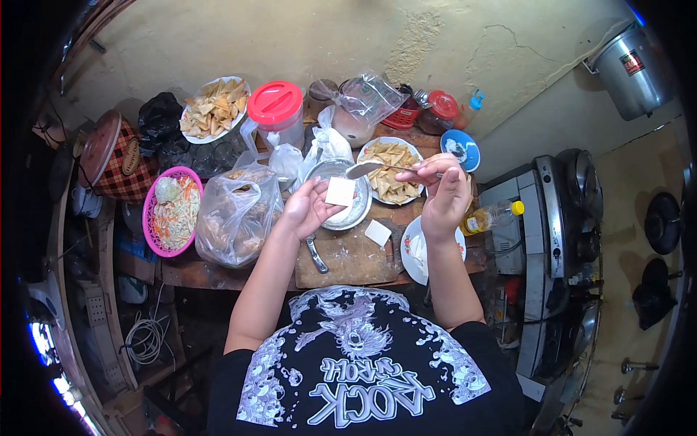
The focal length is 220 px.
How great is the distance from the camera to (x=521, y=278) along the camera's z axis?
1.308 meters

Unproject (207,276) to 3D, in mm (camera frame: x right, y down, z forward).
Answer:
(-447, 171, 538)

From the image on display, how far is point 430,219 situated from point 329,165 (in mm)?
355

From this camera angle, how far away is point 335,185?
419 mm

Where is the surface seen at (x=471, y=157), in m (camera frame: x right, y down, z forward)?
(0.393, -0.213, 0.680)

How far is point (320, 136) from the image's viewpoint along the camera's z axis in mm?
493

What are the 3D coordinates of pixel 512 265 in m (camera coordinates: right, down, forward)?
(1.160, 0.345, 1.359)

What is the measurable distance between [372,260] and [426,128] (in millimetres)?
471

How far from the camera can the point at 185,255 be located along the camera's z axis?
0.531 meters

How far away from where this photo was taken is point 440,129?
67.5 centimetres

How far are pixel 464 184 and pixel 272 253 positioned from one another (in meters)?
0.299

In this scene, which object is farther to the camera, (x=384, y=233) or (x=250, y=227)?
(x=384, y=233)

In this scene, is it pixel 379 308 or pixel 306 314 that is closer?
pixel 306 314

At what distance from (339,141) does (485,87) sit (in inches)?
20.73

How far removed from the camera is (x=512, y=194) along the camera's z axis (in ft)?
3.940

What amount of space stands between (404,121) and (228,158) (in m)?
0.556

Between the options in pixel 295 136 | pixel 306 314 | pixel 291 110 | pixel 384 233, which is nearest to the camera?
pixel 306 314

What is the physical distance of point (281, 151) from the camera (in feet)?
1.552

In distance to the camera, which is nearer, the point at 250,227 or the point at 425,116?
the point at 250,227

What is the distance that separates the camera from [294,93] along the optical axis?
1.408 feet

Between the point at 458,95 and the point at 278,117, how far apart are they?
590 mm

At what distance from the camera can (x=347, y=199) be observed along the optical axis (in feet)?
1.380

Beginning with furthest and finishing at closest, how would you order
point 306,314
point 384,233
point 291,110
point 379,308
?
1. point 384,233
2. point 291,110
3. point 379,308
4. point 306,314
